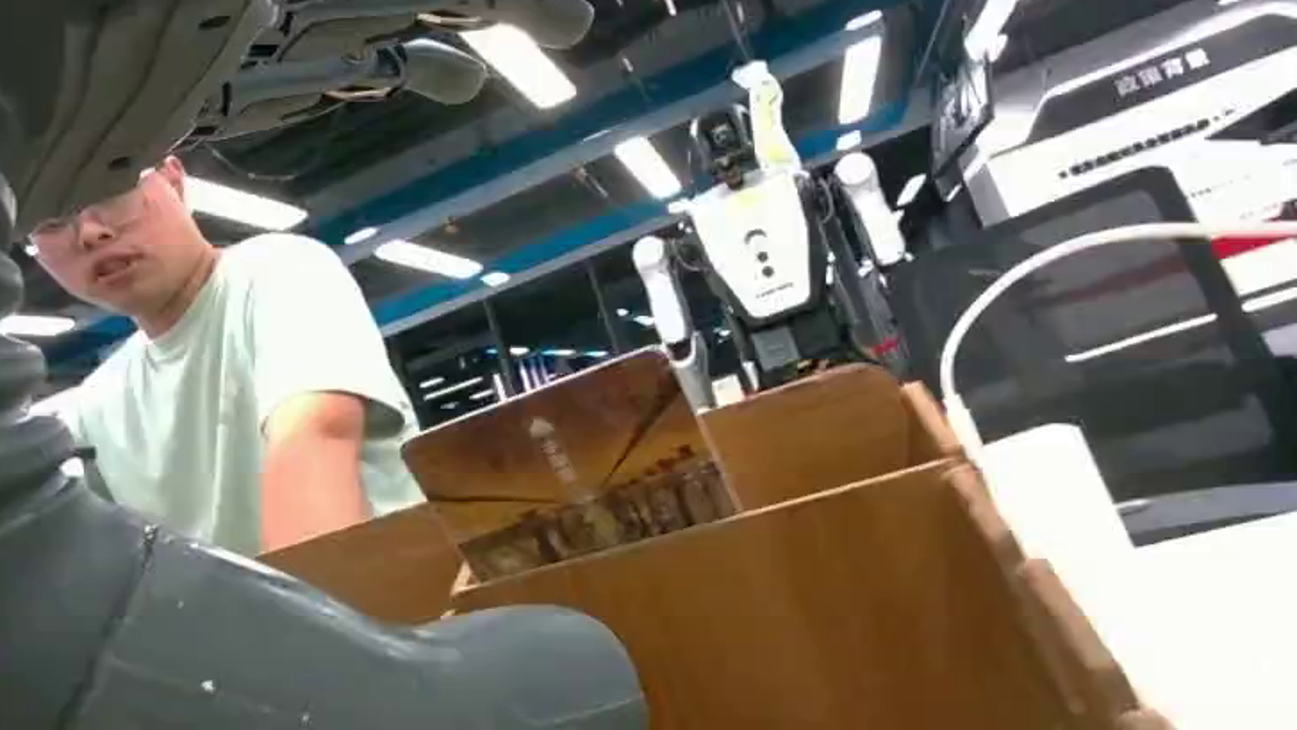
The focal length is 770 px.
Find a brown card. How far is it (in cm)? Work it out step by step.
Pixel: (571, 472)
Opposite edges: (445, 522), (698, 427)
Span in the image = √((698 − 445)² + (522 − 427)²) = 270 px
Physical span ≈ 5.1 cm
Depth = focal length × physical span / span in the image = 770 × 5.1 / 270 = 14.5 cm
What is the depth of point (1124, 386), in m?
1.20
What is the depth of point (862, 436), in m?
0.15
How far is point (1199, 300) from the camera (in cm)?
114.0
